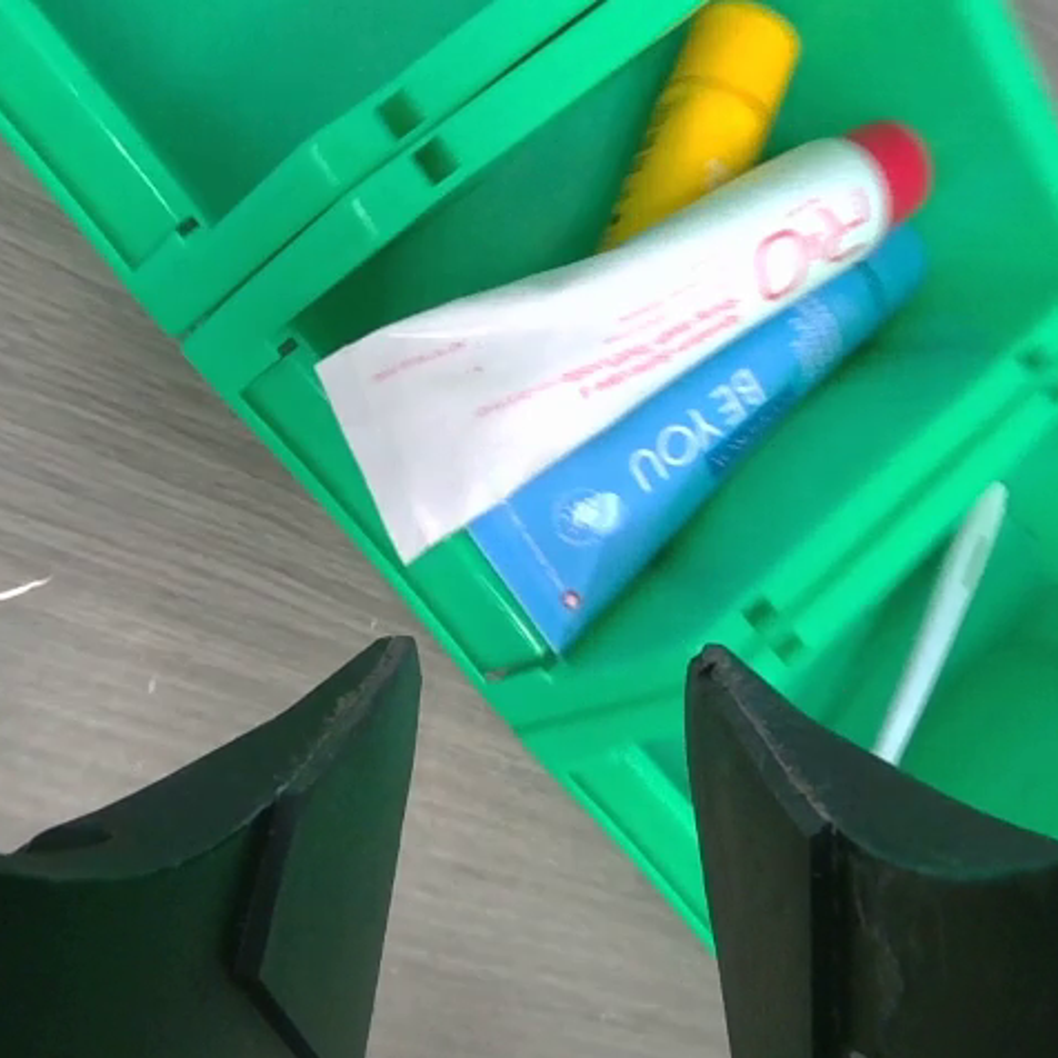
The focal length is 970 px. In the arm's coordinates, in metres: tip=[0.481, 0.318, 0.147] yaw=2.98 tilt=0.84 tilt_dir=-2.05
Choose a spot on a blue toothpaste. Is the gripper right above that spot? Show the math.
Blue toothpaste: at (585, 523)
Spot straight below the gripper: (447, 599)
Offset right in the picture ≈ 0.032 m
Offset up in the picture ≈ 0.016 m
Picture right, in the arm's axes = (cos(yaw), sin(yaw)) = (cos(2.98), sin(2.98)) = (-0.987, 0.161)
Picture up, in the arm's axes = (-sin(yaw), cos(yaw)) = (-0.161, -0.987)
Move = offset right × picture right + offset up × picture up = 0.032 × (-0.987, 0.161) + 0.016 × (-0.161, -0.987) = (-0.034, -0.011) m
Target = tip + move = (0.481, 0.318) + (-0.034, -0.011) = (0.447, 0.307) m
Length of the move = √((-0.034)² + (-0.011)²) = 0.036 m
Lined up (within 0.02 m)? 0.036 ≥ 0.02, so no
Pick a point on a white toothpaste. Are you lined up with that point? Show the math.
White toothpaste: at (487, 383)
Spot straight below the gripper: (447, 599)
Offset right in the picture ≈ 0.004 m
Offset up in the picture ≈ 0.046 m
Picture right, in the arm's axes = (cos(yaw), sin(yaw)) = (cos(2.98), sin(2.98)) = (-0.987, 0.161)
Picture up, in the arm's axes = (-sin(yaw), cos(yaw)) = (-0.161, -0.987)
Move = offset right × picture right + offset up × picture up = 0.004 × (-0.987, 0.161) + 0.046 × (-0.161, -0.987) = (-0.011, -0.045) m
Target = tip + move = (0.481, 0.318) + (-0.011, -0.045) = (0.470, 0.273) m
Length of the move = √((-0.011)² + (-0.045)²) = 0.046 m
Lined up (within 0.02 m)? 0.046 ≥ 0.02, so no
